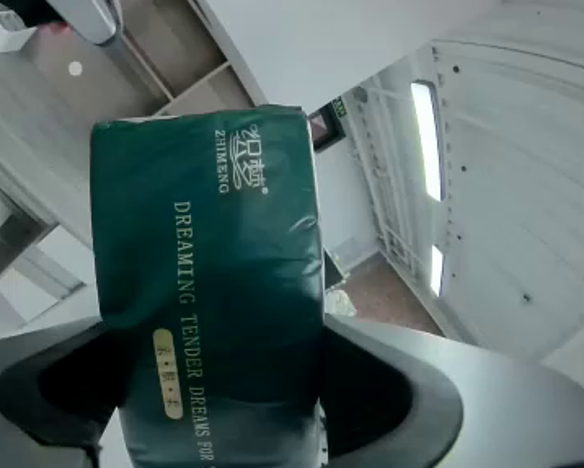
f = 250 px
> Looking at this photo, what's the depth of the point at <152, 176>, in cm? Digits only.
7.3
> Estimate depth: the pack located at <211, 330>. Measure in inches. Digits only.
3.4
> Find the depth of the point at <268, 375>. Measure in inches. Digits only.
3.8
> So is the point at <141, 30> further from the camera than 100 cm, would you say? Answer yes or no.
No
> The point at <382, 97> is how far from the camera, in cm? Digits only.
267.3
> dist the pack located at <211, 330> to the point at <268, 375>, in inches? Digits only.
1.2
